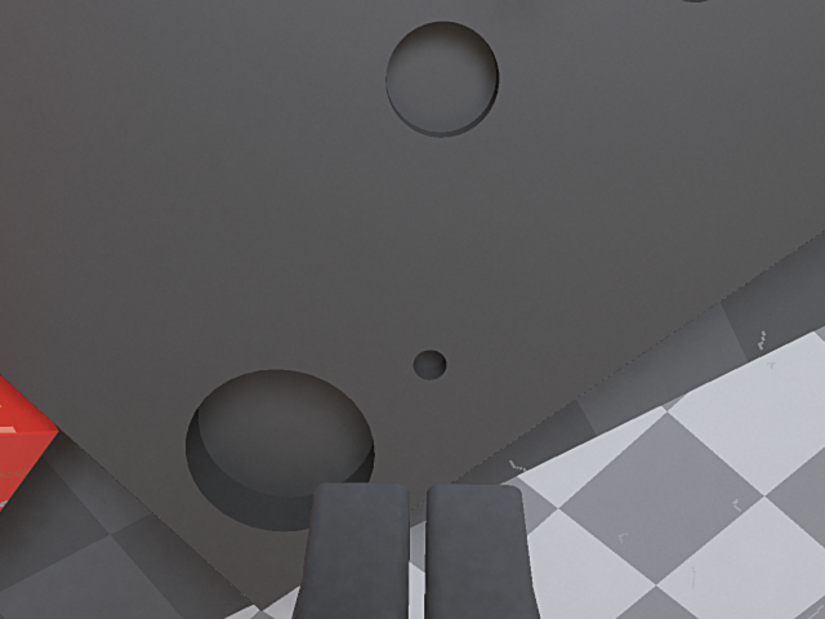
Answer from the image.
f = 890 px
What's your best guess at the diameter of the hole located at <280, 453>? 1.9 inches.
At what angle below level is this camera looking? 67 deg.
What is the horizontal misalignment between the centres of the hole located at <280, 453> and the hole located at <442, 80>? 3.9 inches.
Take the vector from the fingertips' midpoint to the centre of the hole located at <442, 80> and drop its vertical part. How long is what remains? 1.0 inches.
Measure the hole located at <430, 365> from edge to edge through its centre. 0.3 inches.
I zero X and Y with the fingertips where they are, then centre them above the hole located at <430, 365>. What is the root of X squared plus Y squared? 1.7 inches.
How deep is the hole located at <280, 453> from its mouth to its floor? 0.6 inches.
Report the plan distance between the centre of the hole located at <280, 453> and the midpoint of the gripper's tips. 2.9 inches.
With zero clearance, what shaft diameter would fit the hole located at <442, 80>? 1.0 inches.
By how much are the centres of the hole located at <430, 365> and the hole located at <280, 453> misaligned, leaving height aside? 1.8 inches.
